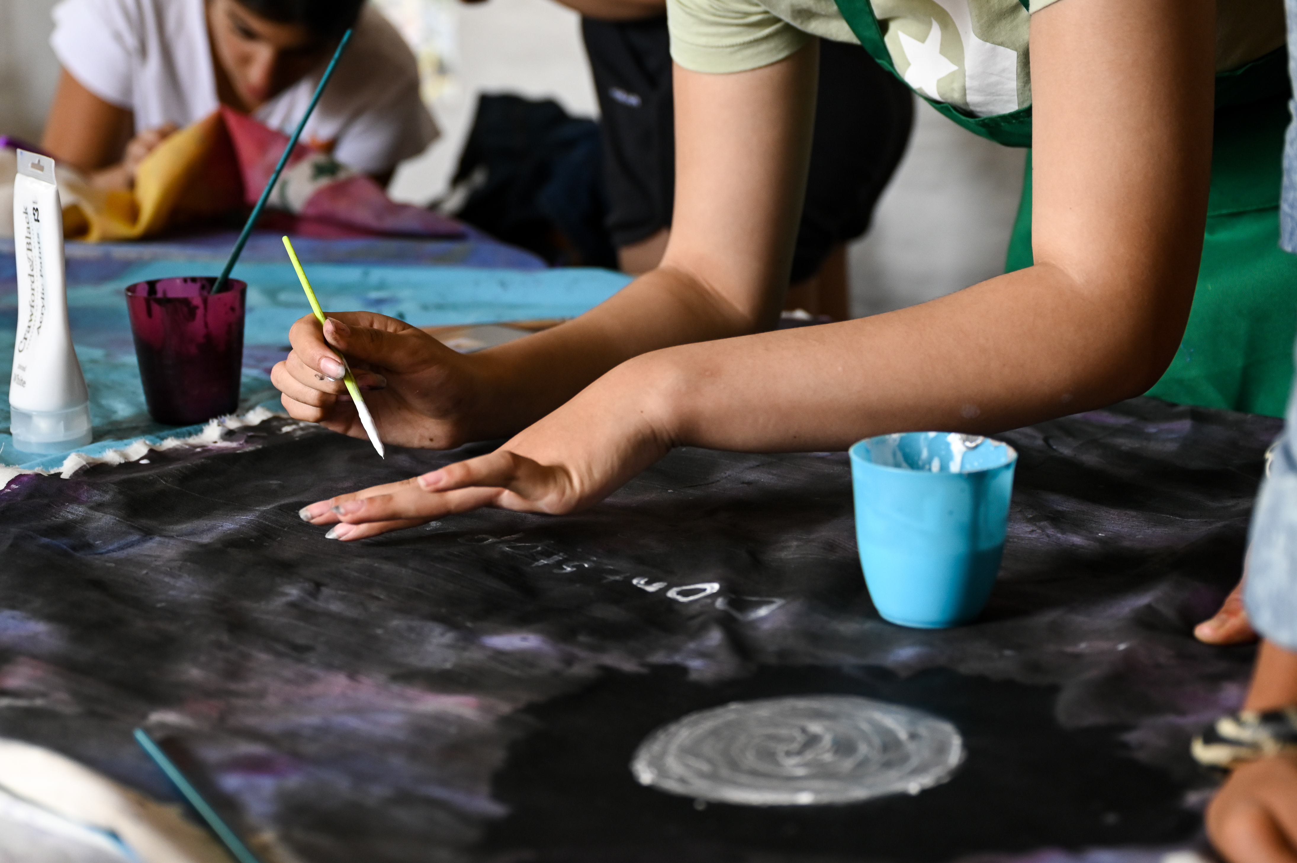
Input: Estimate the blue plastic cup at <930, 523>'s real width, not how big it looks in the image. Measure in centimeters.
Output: 8.6 cm
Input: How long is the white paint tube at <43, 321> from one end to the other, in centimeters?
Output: 17.3 cm
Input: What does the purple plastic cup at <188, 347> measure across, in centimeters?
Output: 6.5 cm
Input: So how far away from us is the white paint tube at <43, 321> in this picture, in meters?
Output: 1.062 m
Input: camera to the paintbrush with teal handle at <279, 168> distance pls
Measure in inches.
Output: 41.4 in
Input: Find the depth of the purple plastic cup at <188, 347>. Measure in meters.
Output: 1.096 m
